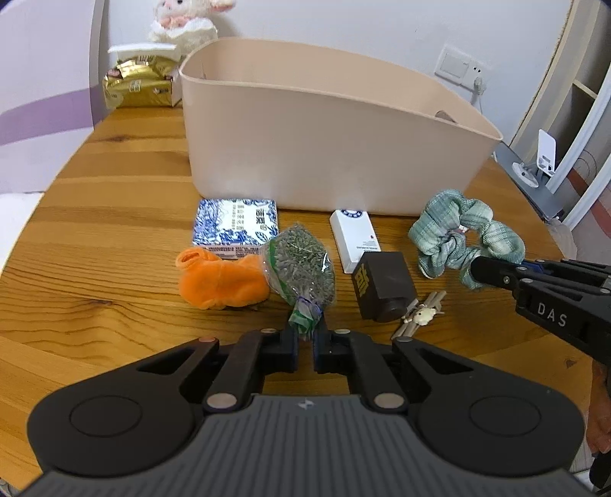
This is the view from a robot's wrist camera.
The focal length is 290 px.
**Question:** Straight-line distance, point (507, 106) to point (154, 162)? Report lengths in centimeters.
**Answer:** About 92.0 cm, straight-line.

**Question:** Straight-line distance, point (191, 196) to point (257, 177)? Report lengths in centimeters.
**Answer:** About 7.7 cm, straight-line.

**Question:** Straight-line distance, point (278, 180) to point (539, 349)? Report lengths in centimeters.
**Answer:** About 30.3 cm, straight-line.

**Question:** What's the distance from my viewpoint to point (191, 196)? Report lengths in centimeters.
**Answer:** That's 24.7 cm.

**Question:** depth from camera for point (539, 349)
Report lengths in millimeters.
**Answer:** I'd estimate 204 mm.

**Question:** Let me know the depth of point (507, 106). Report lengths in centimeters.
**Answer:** That's 62.5 cm.

